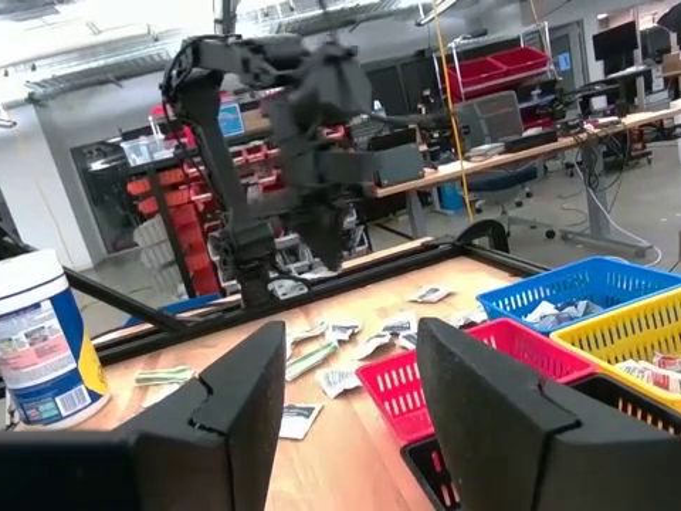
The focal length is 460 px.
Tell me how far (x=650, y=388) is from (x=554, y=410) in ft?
0.96

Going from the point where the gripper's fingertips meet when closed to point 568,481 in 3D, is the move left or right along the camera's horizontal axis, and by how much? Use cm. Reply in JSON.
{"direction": "right", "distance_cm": 2.5}

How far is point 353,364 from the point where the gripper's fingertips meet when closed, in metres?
0.44

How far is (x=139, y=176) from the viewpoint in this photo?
261.9cm

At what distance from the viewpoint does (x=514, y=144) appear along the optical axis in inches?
100.64

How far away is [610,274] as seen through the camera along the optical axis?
1.655 ft

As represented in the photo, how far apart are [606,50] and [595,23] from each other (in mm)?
572

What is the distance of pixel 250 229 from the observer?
2.370 feet

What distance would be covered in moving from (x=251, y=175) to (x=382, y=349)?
76.17 inches

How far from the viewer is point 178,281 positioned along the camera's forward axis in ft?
8.94

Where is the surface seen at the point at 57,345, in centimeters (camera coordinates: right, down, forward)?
(-33.8, 10.7, 51.9)

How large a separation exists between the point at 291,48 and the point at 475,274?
425mm

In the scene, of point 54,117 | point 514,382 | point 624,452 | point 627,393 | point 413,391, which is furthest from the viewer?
point 54,117

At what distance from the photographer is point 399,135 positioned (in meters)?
2.41

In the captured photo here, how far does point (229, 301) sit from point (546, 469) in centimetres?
79.1

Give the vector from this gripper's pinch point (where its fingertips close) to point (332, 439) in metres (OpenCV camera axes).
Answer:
(-0.010, 0.145, 0.300)

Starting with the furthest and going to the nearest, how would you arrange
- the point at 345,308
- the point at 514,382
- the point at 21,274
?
the point at 345,308 → the point at 21,274 → the point at 514,382

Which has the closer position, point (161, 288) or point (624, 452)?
point (624, 452)

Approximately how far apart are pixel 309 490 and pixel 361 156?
0.32 meters

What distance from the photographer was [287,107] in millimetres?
506

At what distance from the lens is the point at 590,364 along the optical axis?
0.34 metres

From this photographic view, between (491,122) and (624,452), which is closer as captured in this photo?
(624,452)

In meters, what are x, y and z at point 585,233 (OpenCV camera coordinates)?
(1.596, -0.144, 3.131)

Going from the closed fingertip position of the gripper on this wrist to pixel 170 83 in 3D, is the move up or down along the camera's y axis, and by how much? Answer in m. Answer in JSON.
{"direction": "up", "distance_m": 0.276}

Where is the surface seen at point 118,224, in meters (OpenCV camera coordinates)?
(-2.480, -0.341, 4.922)

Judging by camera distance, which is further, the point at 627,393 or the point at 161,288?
the point at 161,288

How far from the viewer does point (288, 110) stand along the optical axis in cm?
50.7
